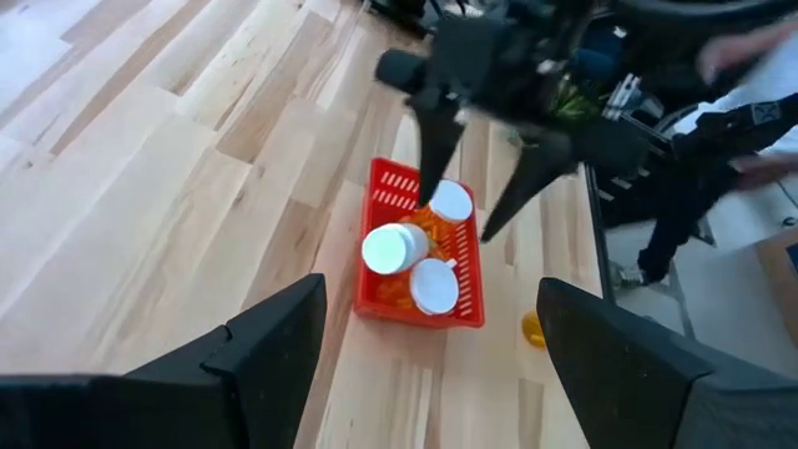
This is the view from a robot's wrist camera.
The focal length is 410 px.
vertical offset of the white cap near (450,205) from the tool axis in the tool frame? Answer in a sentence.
The gripper's vertical error to the white cap near (450,205), expressed in its own frame, is 5.4 cm down.
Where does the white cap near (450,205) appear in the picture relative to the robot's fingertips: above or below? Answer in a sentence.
In the picture, the white cap near (450,205) is above the robot's fingertips.
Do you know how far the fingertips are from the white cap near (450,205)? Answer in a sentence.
The Euclidean distance from the gripper fingertips to the white cap near (450,205) is 27.7 cm.
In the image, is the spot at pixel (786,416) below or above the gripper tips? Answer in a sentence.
In the image, the spot at pixel (786,416) is below the gripper tips.
